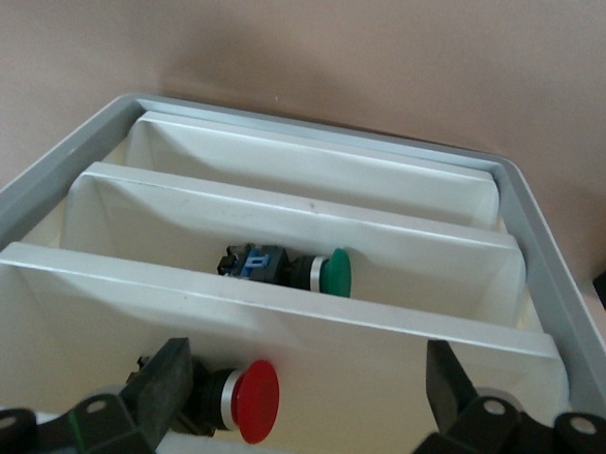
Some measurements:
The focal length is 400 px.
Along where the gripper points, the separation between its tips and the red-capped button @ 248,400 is 2.7 centimeters.
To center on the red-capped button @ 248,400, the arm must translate left.
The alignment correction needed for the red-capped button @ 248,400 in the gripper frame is 3.1 centimeters left and 3.3 centimeters down.
